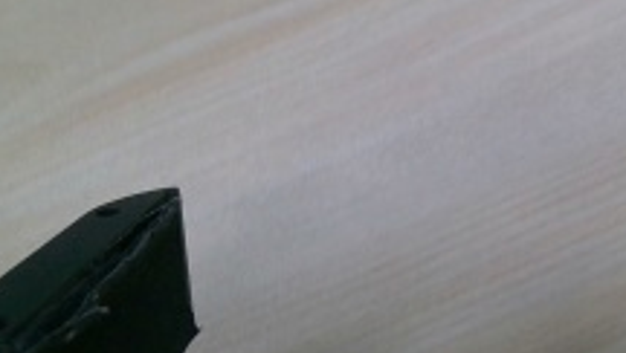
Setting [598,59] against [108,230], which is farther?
[598,59]

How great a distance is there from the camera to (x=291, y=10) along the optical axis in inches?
6.27

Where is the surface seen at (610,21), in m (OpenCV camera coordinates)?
(0.071, -0.037, 0.141)

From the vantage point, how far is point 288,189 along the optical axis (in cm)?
14.2

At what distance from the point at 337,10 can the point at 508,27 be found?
0.138 ft

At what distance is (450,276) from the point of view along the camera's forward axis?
128mm

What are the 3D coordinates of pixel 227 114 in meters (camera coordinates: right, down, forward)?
(-0.019, -0.014, 0.152)

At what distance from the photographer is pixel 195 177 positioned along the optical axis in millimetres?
148

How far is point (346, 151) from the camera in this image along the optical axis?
0.143 metres

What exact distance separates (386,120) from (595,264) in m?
0.056

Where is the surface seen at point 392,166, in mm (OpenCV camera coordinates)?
(18, -2, 139)

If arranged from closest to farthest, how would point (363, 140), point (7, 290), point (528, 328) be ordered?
point (7, 290)
point (528, 328)
point (363, 140)

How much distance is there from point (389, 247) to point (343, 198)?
15mm

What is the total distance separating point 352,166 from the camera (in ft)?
0.463

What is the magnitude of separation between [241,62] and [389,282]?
0.065 meters

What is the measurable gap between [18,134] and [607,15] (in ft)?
0.467

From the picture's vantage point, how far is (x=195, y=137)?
5.97 inches

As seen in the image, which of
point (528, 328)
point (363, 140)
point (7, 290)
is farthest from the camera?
point (363, 140)

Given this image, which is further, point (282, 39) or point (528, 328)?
point (282, 39)

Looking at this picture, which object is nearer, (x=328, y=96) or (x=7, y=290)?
(x=7, y=290)

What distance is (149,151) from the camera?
153 mm

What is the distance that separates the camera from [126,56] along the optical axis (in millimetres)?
164

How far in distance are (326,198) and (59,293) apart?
0.075m
